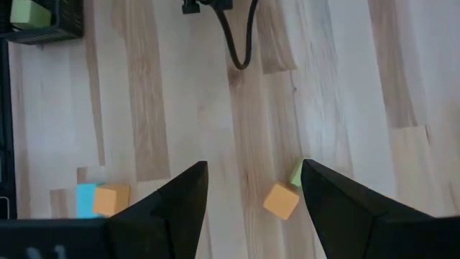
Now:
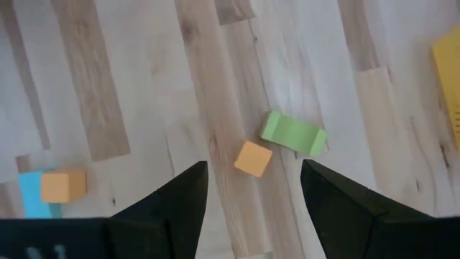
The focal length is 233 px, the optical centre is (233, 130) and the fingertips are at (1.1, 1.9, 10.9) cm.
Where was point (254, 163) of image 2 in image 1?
[282, 207]
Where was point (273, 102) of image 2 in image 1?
[305, 149]
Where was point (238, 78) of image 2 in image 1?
[274, 123]
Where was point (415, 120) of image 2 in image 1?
[453, 187]
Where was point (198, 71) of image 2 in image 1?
[239, 113]
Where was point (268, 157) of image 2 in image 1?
[295, 202]
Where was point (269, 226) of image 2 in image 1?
out of view
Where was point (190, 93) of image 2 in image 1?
[229, 132]
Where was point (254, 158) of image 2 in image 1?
[281, 201]
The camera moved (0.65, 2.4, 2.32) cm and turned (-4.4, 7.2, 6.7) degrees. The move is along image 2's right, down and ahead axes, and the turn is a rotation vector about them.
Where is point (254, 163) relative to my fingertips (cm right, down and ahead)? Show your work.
In image 1: (282, 207)
Lens distortion: small
Corrected for the turn = (282, 207) rotated by (4.4, -7.2, -6.7) degrees = (259, 182)
Parallax in y = 182 − 163 = 19 px
Pixels from centre = 182 − 130 = 52 px
Depth = (focal length × move down − pixels from centre × move ahead) / parallax = (233 × 2.4 − 52 × 2.32) / 19 = (559.2 − 120.64) / 19 = 438.56 / 19 = 23.1 cm
Right of the camera = (x − centre x) × depth / focal length = (254 − 233) × 23.1 / 233 = 2.1 cm
Down from the camera = (y − centre y) × depth / focal length = (163 − 130) × 23.1 / 233 = 3.3 cm
Offset = (right, down, depth) − fingertips = (2.1, 3.3, 23.1) − (1.1, 1.9, 10.9) = (1.0, 1.4, 12.2) cm
Between the fingers? no
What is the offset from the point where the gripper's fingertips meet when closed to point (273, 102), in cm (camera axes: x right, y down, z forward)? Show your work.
In image 1: (305, 149)
Lens distortion: small
Corrected for the turn = (305, 149) rotated by (4.4, -7.2, -6.7) degrees = (275, 124)
Parallax in y = 124 − 102 = 22 px
Pixels from centre = 124 − 130 = -6 px
Depth = (focal length × move down − pixels from centre × move ahead) / parallax = (233 × 2.4 − (-6) × 2.32) / 22 = (559.2 − (-13.92)) / 22 = 573.12 / 22 = 26.1 cm
Right of the camera = (x − centre x) × depth / focal length = (273 − 233) × 26.1 / 233 = 4.5 cm
Down from the camera = (y − centre y) × depth / focal length = (102 − 130) × 26.1 / 233 = -3.1 cm
Offset = (right, down, depth) − fingertips = (4.5, -3.1, 26.1) − (1.1, 1.9, 10.9) = (3.4, -5.0, 15.2) cm
Between the fingers? no
